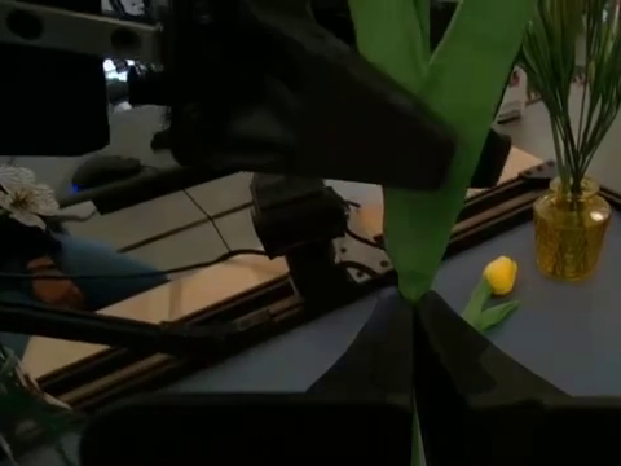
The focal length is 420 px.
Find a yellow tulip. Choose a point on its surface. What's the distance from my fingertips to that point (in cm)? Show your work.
Where the fingertips would meet: at (411, 306), depth ≈ 10.9 cm
Yellow tulip: at (503, 275), depth ≈ 43.0 cm
Ahead = object depth - fingertip depth = 43.0 - 10.9 = 32.1 cm
Right of the fingertips ≈ 12.6 cm
Down from the fingertips ≈ 2.2 cm
Total distance = √(ahead² + right² + down²) = √(32.1² + 12.6² + 2.2²) = 34.6 cm
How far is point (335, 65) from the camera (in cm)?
8.9
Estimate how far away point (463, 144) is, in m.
0.095
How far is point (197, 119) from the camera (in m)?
0.115
